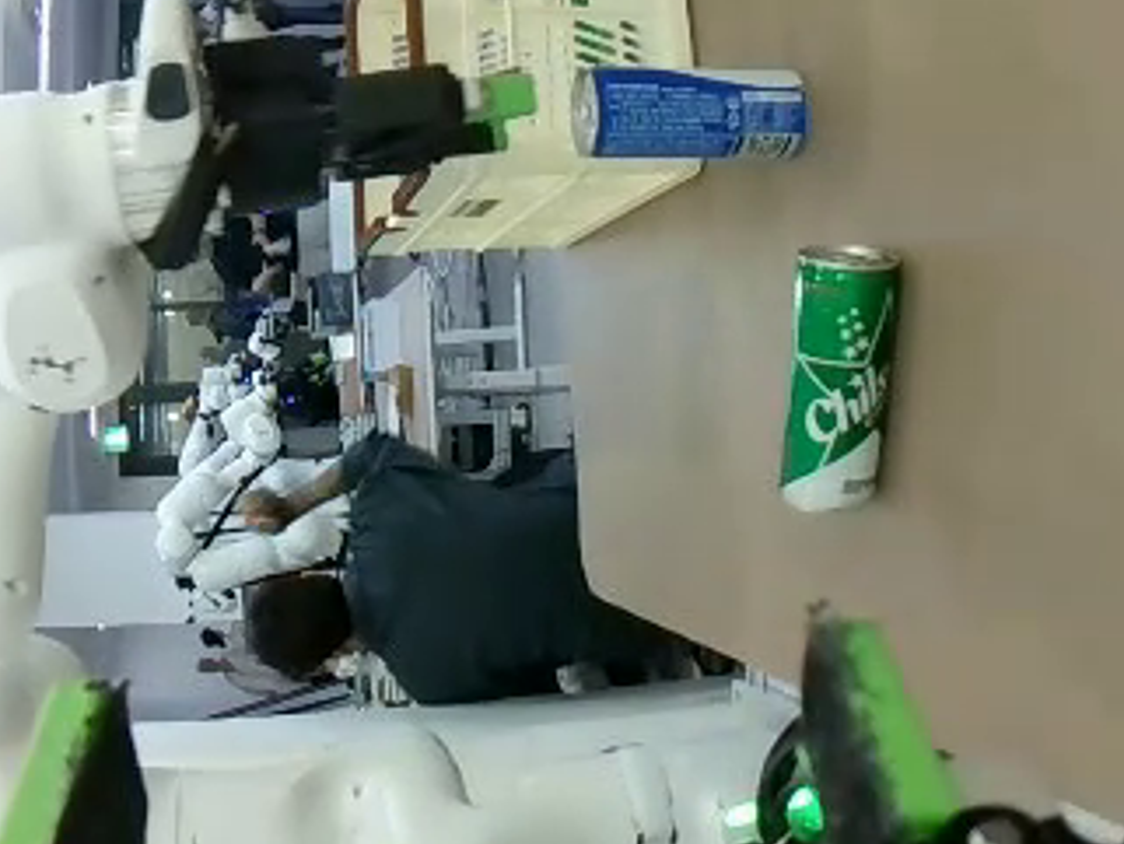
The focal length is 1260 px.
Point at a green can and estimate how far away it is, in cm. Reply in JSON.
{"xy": [845, 285], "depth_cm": 60.9}
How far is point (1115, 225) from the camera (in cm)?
45.4
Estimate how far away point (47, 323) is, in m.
0.62
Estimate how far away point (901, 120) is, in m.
0.62
